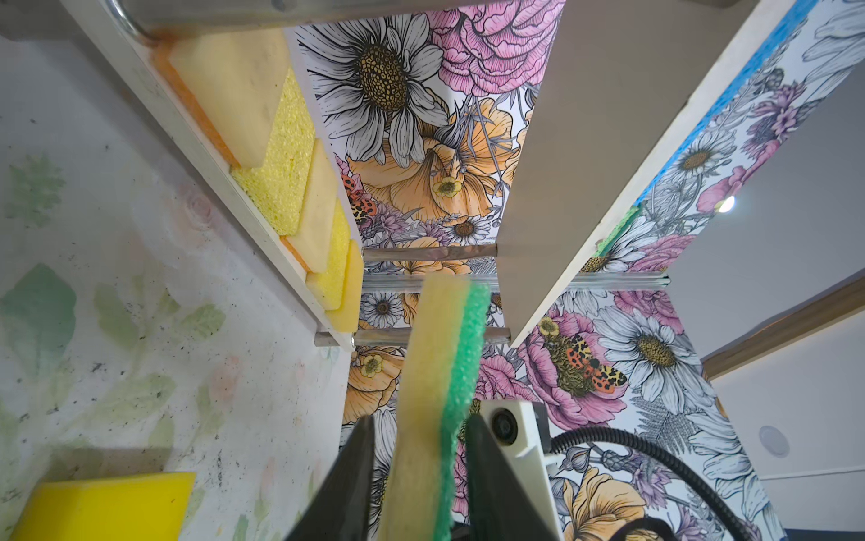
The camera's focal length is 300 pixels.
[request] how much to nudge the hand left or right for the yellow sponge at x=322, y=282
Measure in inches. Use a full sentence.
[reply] The sideways correction needed to align the end effector with the yellow sponge at x=322, y=282 is 4.4 in left.
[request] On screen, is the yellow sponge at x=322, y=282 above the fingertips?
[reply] Yes.
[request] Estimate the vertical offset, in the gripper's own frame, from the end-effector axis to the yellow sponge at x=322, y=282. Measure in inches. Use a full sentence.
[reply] The up/down offset of the yellow sponge at x=322, y=282 from the tool axis, in gripper coordinates, is 3.2 in down.
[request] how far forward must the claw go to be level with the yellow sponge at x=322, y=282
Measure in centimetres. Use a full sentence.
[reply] Moving straight along its axis, the tool tip reaches the level of the yellow sponge at x=322, y=282 after 22.6 cm.
